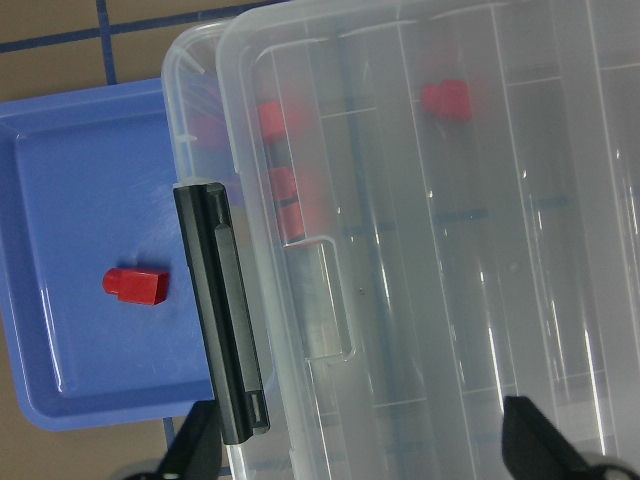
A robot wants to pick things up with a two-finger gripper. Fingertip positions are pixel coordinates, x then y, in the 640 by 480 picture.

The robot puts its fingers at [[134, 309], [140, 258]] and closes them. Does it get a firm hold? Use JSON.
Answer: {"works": true}

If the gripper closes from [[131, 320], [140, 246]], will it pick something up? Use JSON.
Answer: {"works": true}

